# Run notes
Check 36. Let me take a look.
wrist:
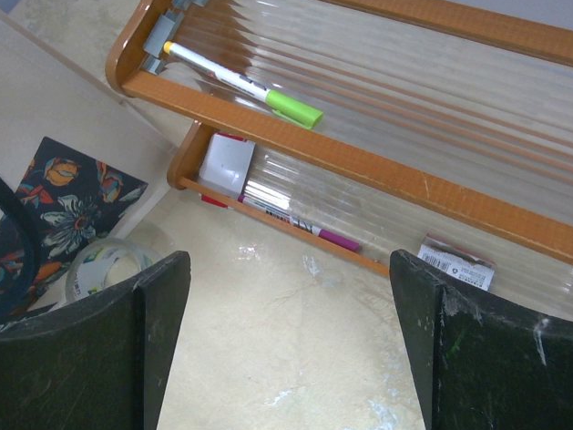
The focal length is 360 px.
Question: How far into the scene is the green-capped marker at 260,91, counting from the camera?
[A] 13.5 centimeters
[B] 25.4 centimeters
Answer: B

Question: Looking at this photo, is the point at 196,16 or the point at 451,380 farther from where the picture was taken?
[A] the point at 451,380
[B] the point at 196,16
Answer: B

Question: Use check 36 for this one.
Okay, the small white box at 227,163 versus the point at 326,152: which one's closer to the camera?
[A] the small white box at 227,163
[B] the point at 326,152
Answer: B

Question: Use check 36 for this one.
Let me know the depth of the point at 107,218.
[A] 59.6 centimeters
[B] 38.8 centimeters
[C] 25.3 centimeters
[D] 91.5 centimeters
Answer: B

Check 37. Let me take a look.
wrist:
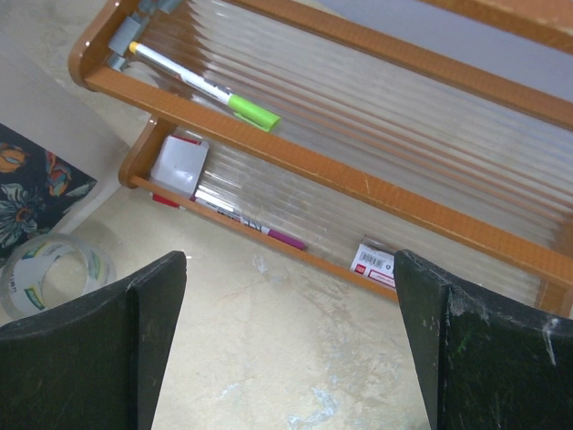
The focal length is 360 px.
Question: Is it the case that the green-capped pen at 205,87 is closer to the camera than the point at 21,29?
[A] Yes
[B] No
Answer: A

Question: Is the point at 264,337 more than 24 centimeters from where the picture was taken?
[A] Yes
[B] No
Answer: A

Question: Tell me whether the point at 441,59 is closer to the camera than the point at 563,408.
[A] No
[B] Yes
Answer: A

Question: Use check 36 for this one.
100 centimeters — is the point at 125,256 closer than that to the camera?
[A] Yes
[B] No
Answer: A

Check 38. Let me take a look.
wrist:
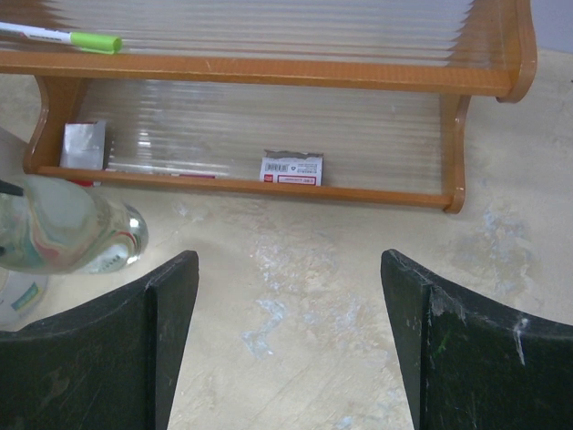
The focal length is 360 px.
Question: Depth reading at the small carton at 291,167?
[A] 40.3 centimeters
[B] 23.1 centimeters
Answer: A

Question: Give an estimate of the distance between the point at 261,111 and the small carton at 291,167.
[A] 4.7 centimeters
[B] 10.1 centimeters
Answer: B

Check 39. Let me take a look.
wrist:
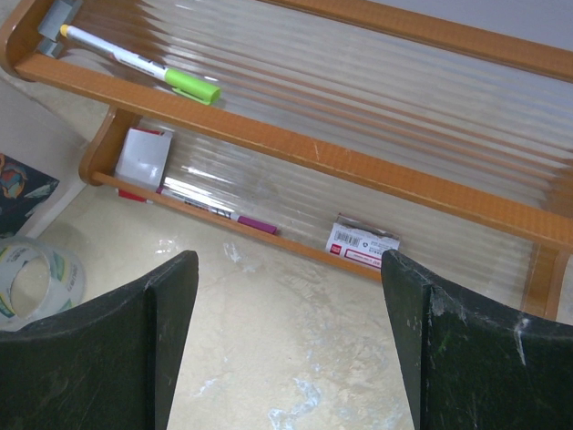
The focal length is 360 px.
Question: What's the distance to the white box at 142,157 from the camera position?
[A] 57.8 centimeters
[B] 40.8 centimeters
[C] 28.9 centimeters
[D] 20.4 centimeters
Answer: B

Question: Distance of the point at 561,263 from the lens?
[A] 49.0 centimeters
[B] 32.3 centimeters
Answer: B

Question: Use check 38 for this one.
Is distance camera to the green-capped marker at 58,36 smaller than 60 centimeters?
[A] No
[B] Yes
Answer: B

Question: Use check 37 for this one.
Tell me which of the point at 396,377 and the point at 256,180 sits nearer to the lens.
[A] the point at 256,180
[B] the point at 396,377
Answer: B

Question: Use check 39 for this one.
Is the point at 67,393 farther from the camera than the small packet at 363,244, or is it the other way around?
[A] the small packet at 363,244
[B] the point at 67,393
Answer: A

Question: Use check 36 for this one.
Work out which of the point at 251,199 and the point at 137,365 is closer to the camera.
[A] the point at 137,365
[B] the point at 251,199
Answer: A

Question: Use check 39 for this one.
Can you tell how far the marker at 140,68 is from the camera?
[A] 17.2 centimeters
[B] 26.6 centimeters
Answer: B

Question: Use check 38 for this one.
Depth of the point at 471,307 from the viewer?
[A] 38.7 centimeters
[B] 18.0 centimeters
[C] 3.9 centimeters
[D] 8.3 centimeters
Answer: D

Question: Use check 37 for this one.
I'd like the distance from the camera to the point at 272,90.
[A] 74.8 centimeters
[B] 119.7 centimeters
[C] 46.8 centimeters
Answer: C

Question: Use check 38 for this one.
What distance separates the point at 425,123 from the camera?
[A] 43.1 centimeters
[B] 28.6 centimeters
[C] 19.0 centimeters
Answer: A

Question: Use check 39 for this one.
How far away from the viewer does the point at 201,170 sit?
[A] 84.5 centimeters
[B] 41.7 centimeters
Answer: B

